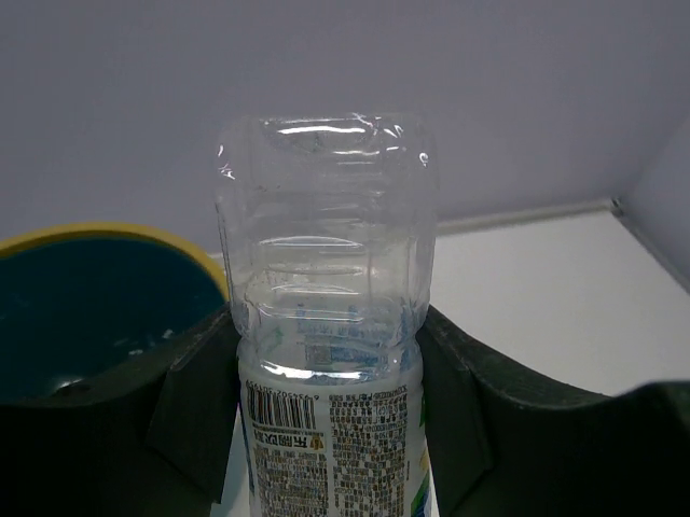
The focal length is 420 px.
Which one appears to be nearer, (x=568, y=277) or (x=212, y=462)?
(x=212, y=462)

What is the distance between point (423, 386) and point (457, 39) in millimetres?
540

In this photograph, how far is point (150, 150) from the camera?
0.535m

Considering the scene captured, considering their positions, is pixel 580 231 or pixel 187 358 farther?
pixel 580 231

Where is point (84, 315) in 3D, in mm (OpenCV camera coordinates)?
(-248, 48, 394)

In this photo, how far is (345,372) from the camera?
0.118 meters

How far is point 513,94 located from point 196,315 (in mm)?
559

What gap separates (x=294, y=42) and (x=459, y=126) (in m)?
0.290

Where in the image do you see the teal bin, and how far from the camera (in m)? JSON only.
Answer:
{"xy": [97, 297], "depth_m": 0.384}

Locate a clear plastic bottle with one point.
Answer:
(325, 269)

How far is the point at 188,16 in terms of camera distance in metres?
0.435

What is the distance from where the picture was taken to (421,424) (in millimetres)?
126

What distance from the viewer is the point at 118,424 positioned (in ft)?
0.219

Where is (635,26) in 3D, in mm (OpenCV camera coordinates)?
(415, -344, 603)

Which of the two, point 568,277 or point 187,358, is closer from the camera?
point 187,358

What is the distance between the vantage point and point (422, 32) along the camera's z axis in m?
0.520

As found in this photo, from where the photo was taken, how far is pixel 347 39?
0.501 meters

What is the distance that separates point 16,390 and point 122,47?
355mm

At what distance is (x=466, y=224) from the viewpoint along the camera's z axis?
806 mm
